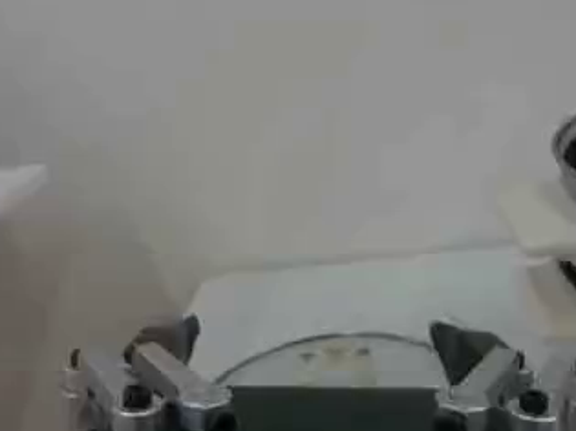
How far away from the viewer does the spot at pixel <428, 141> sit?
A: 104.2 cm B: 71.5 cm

B: 71.5 cm

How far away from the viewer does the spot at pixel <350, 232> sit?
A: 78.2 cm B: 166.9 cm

A: 78.2 cm

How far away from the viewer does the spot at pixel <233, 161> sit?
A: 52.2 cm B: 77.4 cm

B: 77.4 cm

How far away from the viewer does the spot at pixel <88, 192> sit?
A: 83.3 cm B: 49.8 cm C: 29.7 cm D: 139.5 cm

A: 83.3 cm

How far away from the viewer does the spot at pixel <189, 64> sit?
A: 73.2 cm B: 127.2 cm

A: 73.2 cm

